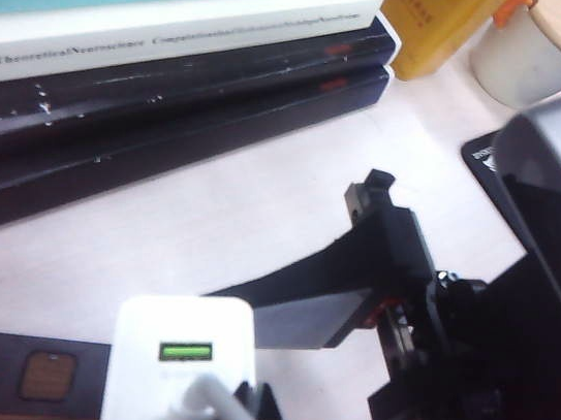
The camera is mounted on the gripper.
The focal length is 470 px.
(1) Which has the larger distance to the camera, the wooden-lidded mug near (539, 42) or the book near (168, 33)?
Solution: The wooden-lidded mug is further away.
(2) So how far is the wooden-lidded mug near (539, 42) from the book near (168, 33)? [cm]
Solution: Somewhere around 31 cm.
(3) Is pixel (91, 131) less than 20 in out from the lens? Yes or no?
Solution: Yes
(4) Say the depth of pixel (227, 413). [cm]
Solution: Close to 8 cm.
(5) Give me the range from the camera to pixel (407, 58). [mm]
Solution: Roughly 362 mm.
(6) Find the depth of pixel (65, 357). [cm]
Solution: 17 cm or so.
